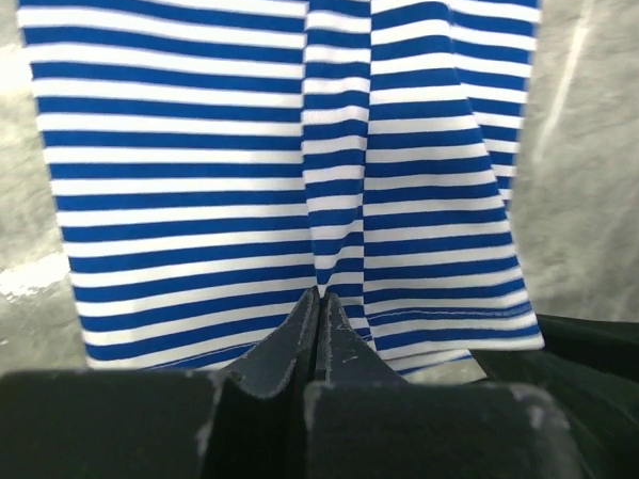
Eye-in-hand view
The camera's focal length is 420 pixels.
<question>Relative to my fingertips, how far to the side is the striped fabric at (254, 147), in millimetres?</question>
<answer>Left by 24mm.</answer>
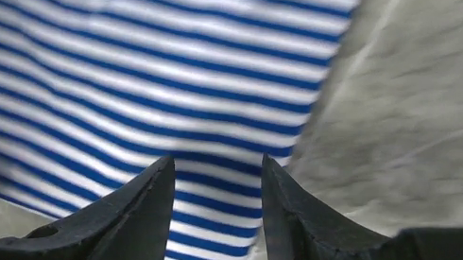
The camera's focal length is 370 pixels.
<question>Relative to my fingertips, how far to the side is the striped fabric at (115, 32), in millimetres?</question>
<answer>Left by 50mm.</answer>
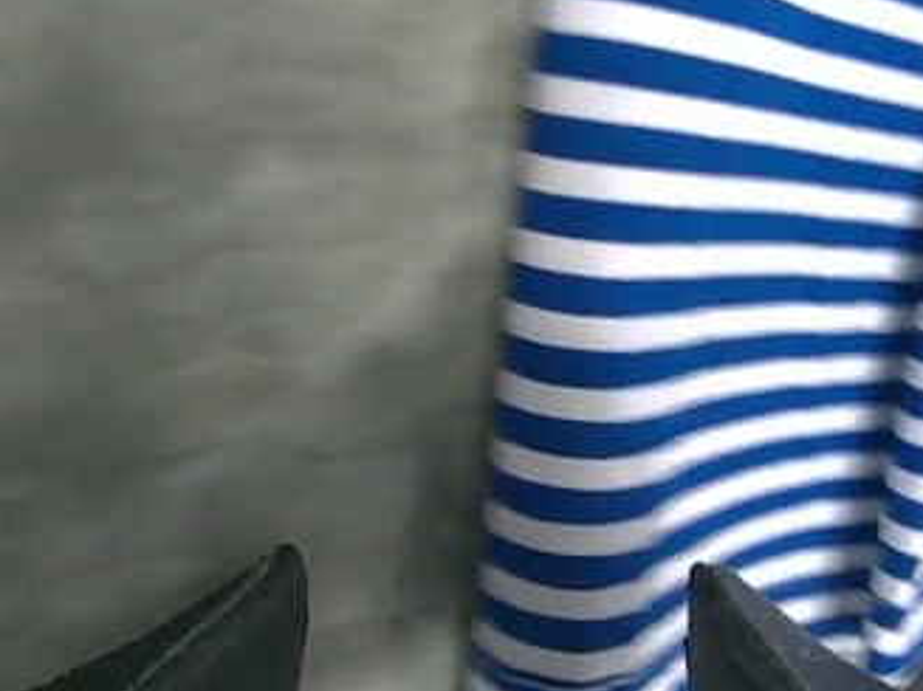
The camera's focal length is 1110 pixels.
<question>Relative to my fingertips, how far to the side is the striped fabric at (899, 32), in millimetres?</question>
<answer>Right by 60mm.</answer>
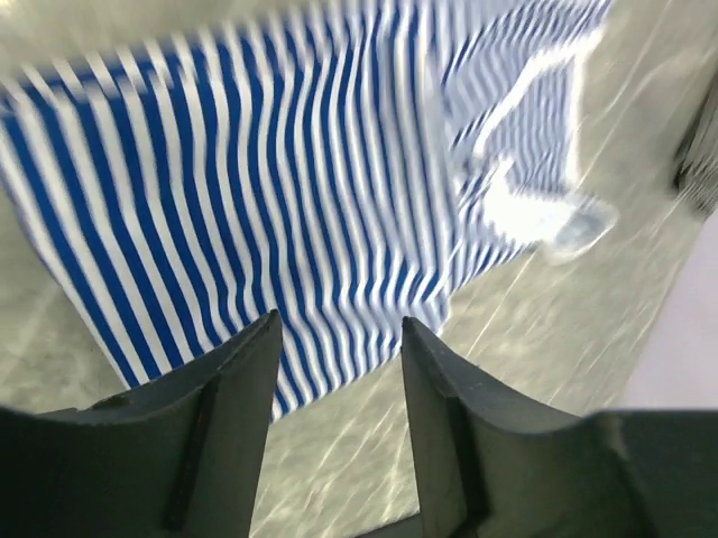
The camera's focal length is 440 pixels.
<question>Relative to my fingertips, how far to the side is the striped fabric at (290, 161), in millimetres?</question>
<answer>Left by 27mm.</answer>
